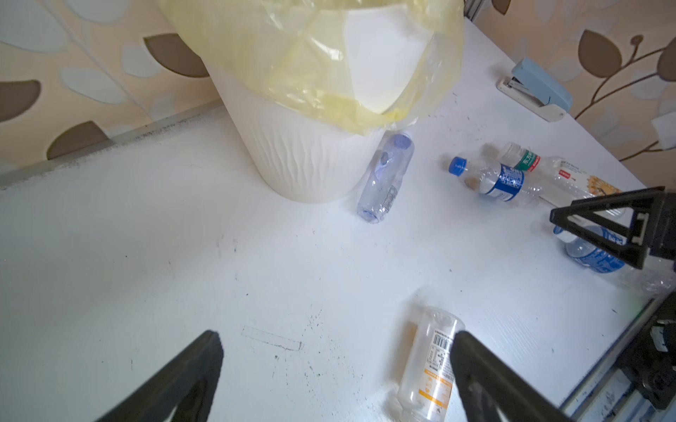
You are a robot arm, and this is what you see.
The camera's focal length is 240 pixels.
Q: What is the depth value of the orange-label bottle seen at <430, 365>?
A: 29.0 cm
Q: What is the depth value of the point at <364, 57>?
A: 16.5 cm
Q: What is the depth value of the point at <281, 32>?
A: 14.1 cm
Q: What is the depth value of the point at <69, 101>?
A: 36.8 cm
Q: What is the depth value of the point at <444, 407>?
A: 27.6 cm
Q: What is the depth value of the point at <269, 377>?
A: 31.5 cm
